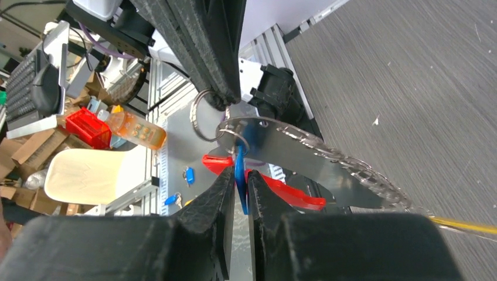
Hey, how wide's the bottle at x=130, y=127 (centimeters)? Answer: around 7.7 centimeters
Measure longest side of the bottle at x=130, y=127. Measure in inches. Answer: around 7.0 inches
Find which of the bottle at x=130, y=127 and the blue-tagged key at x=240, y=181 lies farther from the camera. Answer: the bottle
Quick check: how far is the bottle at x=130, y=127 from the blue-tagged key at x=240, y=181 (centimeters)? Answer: around 69.1 centimeters
